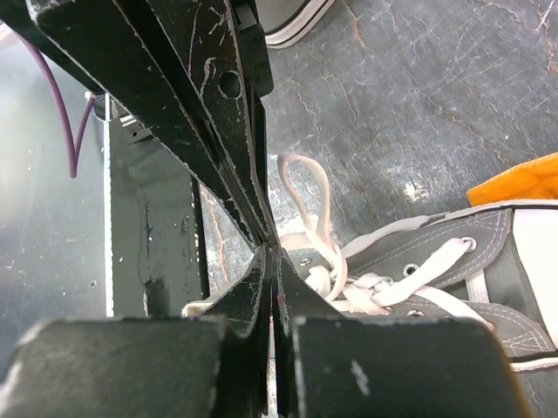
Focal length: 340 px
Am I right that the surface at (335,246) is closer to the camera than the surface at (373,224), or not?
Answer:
Yes.
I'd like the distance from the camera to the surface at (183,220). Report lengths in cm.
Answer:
The surface at (183,220) sits about 33.6 centimetres away.
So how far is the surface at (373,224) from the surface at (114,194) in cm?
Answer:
Somewhere around 29.3 centimetres.
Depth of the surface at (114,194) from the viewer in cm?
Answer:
About 38.9 centimetres from the camera.
